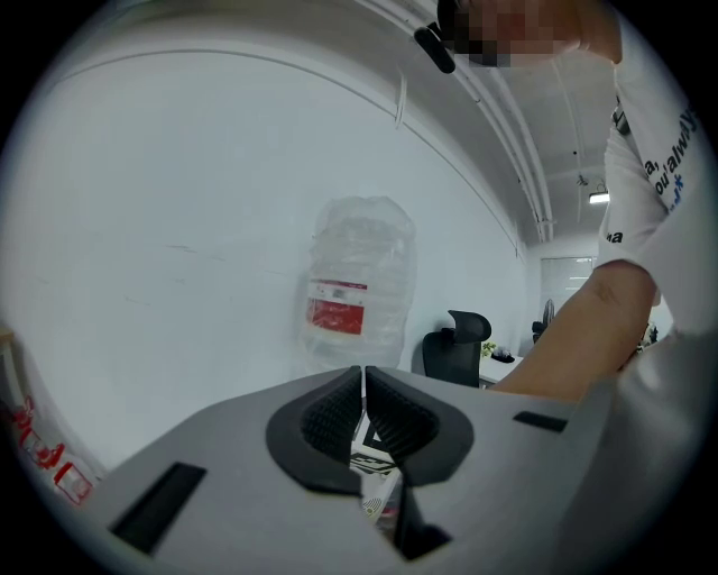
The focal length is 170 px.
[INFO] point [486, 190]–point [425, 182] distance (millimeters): 1096
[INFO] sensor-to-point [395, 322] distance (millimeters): 330
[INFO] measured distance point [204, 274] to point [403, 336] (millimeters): 511
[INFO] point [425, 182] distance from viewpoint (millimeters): 782
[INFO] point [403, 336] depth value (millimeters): 360
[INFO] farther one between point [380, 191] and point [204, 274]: point [380, 191]
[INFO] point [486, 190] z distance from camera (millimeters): 1295
